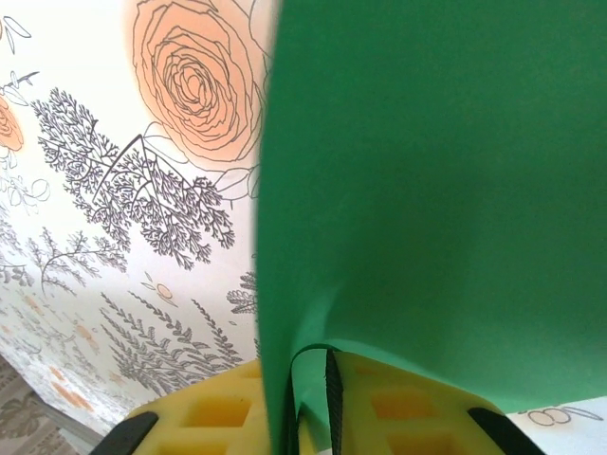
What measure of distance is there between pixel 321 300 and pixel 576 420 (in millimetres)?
63

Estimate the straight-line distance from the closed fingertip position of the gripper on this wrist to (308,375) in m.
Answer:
0.009

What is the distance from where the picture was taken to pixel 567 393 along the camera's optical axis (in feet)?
0.257

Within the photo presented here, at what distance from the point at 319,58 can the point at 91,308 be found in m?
0.197

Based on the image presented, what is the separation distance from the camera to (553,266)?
0.066 meters

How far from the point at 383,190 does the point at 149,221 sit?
8.6cm

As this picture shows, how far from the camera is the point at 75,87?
0.106 metres

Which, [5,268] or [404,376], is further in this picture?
[5,268]

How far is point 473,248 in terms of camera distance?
0.230ft

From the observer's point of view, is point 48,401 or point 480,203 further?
point 48,401

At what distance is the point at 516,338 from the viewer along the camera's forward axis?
2.97 inches

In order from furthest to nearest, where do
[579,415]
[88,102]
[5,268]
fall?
1. [5,268]
2. [88,102]
3. [579,415]

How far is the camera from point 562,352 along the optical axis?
7.3 centimetres

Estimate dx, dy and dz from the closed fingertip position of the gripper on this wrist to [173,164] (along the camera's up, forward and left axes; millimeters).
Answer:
(53, 9, 38)

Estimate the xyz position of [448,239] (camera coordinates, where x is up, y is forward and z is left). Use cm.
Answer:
(-0.2, 7.1, -2.7)

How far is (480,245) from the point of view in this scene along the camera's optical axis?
0.069m

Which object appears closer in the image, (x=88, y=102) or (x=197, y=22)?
(x=197, y=22)

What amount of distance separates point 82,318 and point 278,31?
217mm

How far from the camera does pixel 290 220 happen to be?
0.079m

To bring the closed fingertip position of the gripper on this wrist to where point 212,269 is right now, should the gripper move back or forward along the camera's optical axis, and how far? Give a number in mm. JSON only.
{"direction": "forward", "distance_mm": 28}

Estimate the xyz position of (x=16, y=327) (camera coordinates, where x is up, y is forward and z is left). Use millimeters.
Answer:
(-89, 326, 258)

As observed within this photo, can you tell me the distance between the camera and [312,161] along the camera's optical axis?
7.2 centimetres

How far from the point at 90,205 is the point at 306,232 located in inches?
3.97

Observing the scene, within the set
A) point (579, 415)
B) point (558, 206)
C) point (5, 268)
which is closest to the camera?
point (558, 206)

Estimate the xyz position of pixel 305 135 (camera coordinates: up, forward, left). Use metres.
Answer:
(0.017, 0.070, 0.000)

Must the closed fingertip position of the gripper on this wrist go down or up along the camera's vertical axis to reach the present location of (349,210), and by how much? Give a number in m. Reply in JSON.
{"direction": "up", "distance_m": 0.039}
